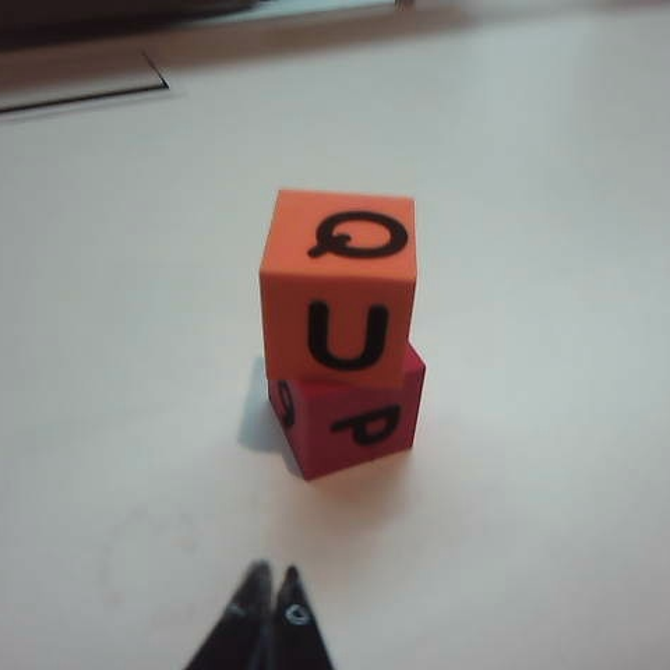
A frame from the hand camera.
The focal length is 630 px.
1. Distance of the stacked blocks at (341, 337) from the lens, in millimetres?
About 224 mm
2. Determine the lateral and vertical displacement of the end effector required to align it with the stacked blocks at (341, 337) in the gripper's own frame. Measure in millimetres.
Right 9 mm; down 29 mm
